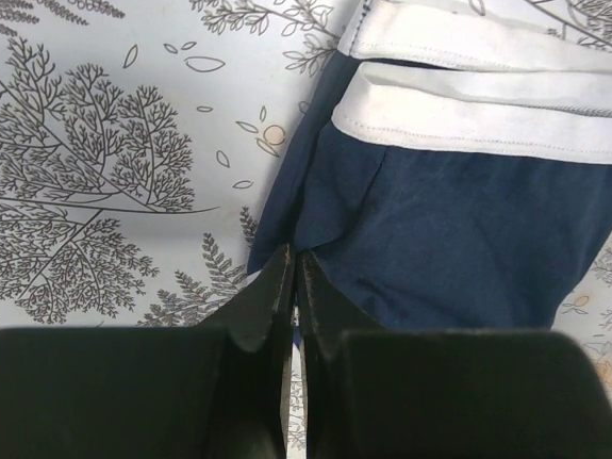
In this shot, the vertical image direction of the navy fabric at [436, 240] with respect to the white waistband at [400, 107] is down.
In order to be centred horizontally, the navy fabric at [436, 240] would have to be shifted to the left.
For the white waistband at [400, 107] to be centred across the width of the image, it must move to the left.
